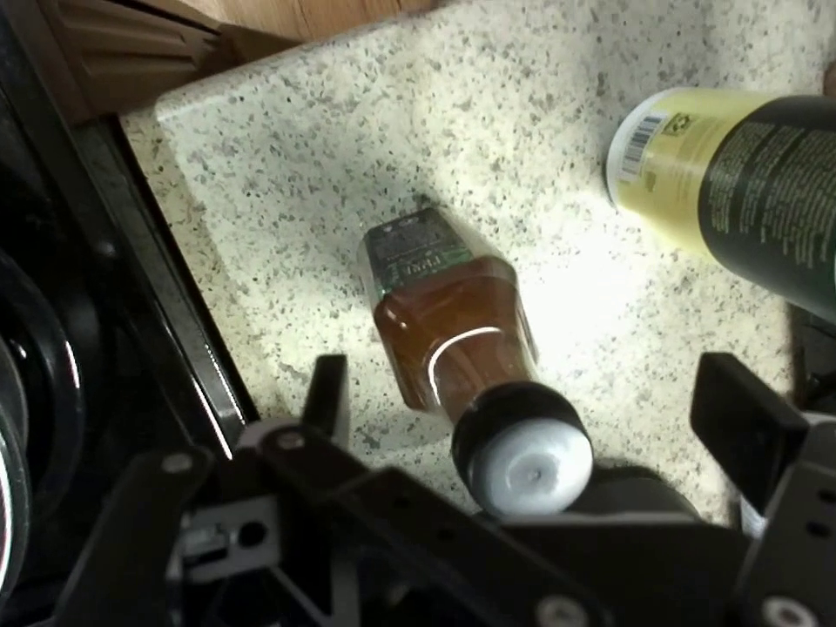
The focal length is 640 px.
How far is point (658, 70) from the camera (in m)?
0.367
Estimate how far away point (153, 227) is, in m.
0.350
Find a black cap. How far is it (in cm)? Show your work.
Pixel: (520, 438)
Edge pixels: (462, 478), (581, 424)
Apparent size = √((581 - 462)² + (478 - 424)²) = 131 px
Real size ≈ 3.9 cm
Depth = focal length · real size / apparent size = 640 · 3.9 / 131 = 19.1 cm
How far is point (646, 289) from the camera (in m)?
0.416
